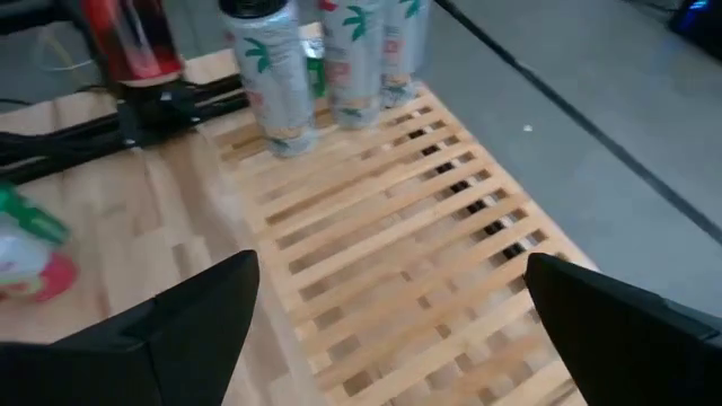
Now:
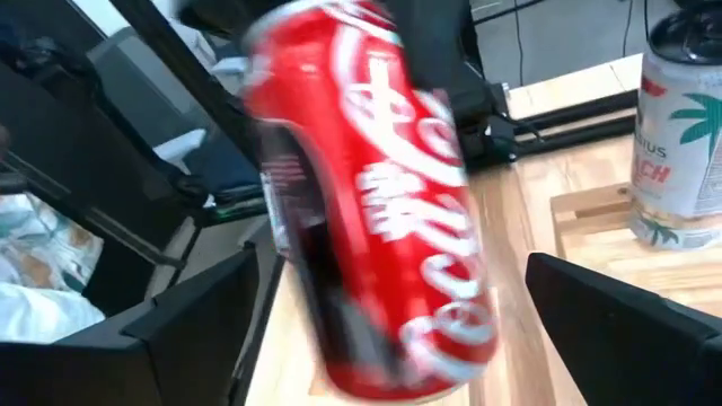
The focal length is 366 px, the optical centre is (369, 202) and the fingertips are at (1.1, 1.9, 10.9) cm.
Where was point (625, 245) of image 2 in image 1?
[268, 160]
